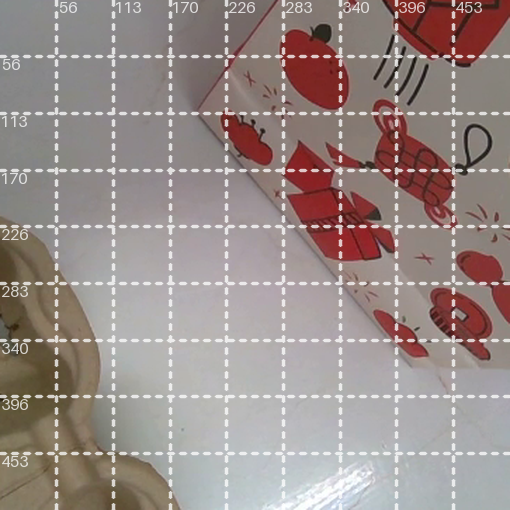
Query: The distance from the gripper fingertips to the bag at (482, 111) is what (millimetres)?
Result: ~132 millimetres.
